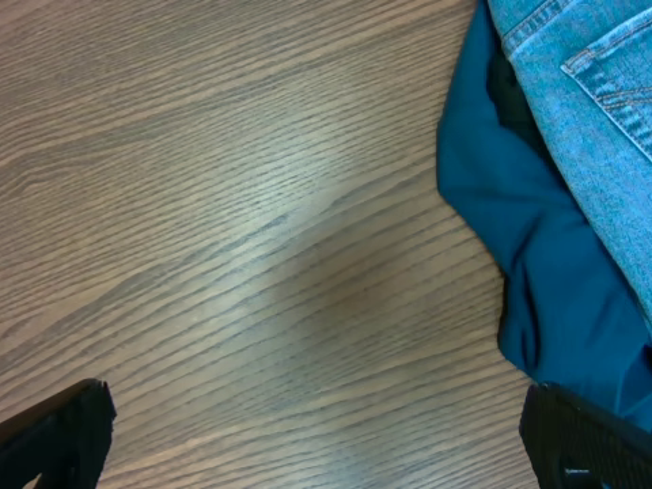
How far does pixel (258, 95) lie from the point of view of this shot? Around 28.9 cm.
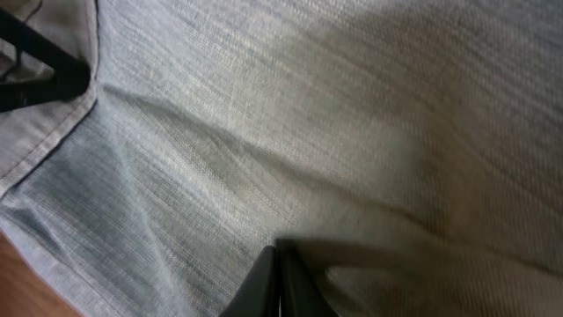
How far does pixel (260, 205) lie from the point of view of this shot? Around 10.6 cm.
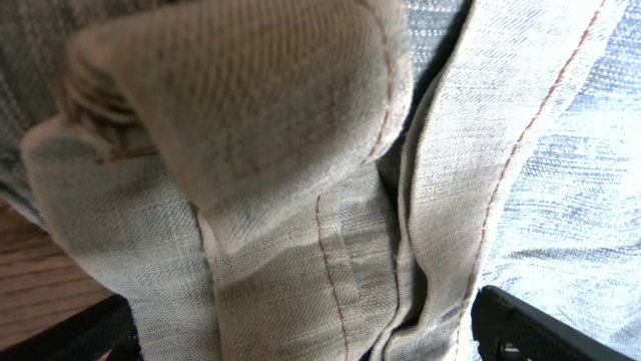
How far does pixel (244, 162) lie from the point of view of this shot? Around 7.0 cm.
